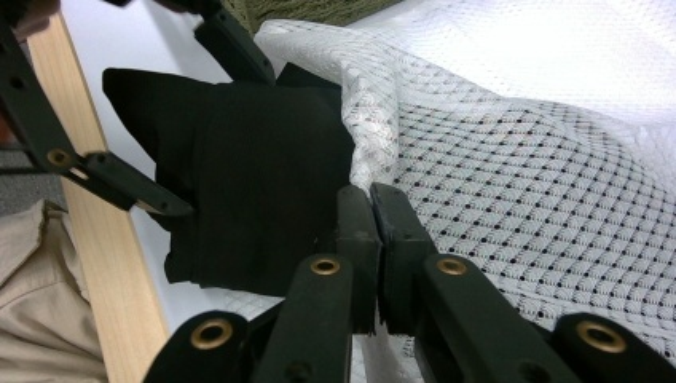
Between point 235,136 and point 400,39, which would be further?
point 400,39

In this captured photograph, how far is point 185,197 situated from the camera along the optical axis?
6.61 inches

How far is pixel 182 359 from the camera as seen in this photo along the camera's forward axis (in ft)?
0.172

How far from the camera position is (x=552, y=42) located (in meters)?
0.283

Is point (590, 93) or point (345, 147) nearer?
point (345, 147)

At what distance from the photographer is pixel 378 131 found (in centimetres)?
14.9

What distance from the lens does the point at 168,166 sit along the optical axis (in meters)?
0.167

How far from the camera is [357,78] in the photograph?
0.541 feet

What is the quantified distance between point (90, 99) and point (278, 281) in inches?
8.87

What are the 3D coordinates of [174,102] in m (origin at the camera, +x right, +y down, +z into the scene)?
(-0.078, -0.042, 0.165)

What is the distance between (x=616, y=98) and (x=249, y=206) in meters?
0.279

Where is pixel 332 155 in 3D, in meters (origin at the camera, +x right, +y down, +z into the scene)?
(-0.002, -0.017, 0.167)

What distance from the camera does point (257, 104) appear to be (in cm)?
17.0

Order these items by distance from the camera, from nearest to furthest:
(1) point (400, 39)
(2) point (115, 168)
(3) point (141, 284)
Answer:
(2) point (115, 168) < (3) point (141, 284) < (1) point (400, 39)

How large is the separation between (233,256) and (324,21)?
202mm

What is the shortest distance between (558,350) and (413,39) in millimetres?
273

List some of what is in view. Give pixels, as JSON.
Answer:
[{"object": "white mesh bag", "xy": [510, 160]}]

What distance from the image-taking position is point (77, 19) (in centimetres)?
30.4
